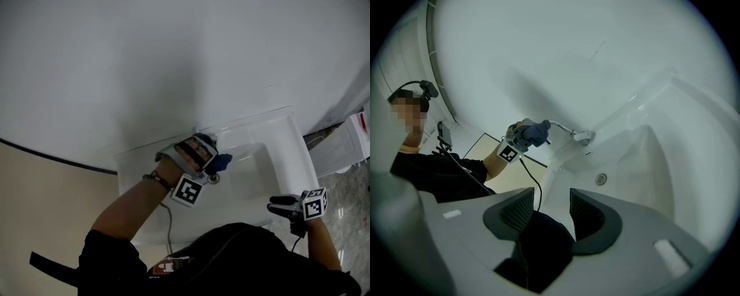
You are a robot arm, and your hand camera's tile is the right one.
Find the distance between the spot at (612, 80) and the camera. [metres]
0.247

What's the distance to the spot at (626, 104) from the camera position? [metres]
0.286

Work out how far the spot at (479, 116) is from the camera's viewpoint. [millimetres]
799

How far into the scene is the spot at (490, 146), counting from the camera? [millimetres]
1111

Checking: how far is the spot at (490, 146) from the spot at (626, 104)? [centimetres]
148.8

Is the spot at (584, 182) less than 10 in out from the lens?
No.

